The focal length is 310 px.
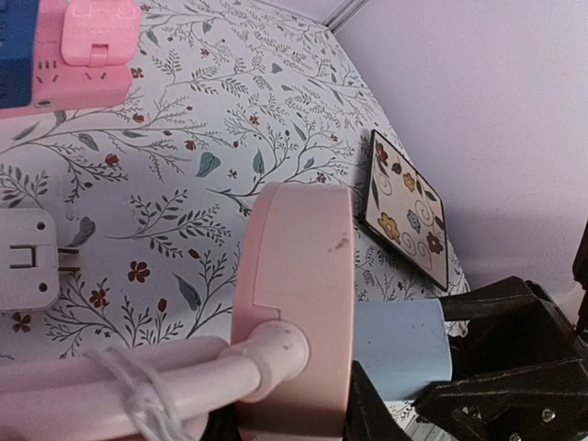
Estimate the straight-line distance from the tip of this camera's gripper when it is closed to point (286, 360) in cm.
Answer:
4.0

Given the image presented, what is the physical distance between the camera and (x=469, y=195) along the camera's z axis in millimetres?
569

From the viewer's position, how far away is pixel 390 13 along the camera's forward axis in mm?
592

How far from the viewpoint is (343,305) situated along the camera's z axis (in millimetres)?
66

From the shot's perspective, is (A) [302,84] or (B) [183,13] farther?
(A) [302,84]

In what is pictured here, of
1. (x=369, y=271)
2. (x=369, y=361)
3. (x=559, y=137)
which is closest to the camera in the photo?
(x=369, y=361)

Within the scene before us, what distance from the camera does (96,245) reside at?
191mm

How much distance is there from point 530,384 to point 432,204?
1.606ft

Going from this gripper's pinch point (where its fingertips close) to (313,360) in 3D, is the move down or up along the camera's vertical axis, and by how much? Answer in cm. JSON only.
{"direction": "up", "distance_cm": 2.1}

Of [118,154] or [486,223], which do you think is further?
[486,223]

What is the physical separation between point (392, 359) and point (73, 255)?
0.202 metres

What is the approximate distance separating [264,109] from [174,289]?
0.795 ft

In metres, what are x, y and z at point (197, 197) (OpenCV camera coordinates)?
(-0.080, -0.016, 0.260)

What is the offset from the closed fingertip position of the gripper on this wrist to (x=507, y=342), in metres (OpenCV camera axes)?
(0.124, 0.020, 0.046)

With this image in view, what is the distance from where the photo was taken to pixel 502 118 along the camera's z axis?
49.1 centimetres

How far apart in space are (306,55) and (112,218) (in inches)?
17.40

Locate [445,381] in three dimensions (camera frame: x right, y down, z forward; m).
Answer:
(0.057, 0.062, 0.096)

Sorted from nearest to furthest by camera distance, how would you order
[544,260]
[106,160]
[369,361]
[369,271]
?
[369,361]
[106,160]
[369,271]
[544,260]

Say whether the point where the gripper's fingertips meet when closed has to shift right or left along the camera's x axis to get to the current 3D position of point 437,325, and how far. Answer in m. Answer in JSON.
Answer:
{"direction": "right", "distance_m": 0.058}

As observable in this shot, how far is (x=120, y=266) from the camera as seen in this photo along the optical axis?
19.7 cm

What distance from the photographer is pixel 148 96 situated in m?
0.267

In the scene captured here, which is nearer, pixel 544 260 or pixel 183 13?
pixel 183 13

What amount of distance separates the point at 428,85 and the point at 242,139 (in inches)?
18.51

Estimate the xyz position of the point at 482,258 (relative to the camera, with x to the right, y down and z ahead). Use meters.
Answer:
(0.398, 0.088, 0.565)

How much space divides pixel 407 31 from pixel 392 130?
239 millimetres

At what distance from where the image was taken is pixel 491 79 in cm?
48.6

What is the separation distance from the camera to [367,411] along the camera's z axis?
63 mm
